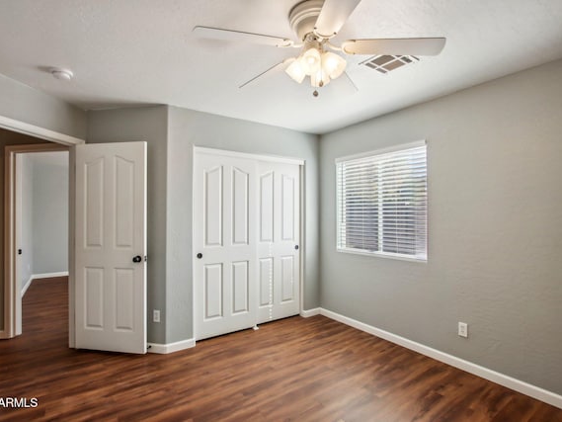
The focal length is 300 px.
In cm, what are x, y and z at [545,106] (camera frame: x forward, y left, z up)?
(217, -193, 77)

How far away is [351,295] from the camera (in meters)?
3.68

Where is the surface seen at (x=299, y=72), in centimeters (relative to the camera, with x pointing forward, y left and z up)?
(162, -10, 75)

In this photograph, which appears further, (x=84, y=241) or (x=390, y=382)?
(x=84, y=241)

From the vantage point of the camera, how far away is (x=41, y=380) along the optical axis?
241cm

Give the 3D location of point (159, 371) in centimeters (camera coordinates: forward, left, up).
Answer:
(260, 106, -139)

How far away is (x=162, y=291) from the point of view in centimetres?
301

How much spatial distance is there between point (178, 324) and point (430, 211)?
108 inches

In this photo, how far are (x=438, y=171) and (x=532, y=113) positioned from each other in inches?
31.3

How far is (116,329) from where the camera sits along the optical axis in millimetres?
2913

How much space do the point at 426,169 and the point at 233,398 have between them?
2.62 metres

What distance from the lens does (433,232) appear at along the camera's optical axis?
2848 millimetres

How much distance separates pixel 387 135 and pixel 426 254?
1.31m

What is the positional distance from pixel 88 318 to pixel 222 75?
8.65 feet

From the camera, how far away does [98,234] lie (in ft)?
9.64

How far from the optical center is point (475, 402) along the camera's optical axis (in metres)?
2.15

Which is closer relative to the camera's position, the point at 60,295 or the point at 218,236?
the point at 218,236

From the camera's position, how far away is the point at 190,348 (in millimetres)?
3068

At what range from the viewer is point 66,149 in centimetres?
313

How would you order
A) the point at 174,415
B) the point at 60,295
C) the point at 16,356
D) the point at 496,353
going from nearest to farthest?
the point at 174,415, the point at 496,353, the point at 16,356, the point at 60,295

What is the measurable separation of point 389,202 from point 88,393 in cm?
317

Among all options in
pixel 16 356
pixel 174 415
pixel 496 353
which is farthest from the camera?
pixel 16 356

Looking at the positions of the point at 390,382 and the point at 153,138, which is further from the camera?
the point at 153,138
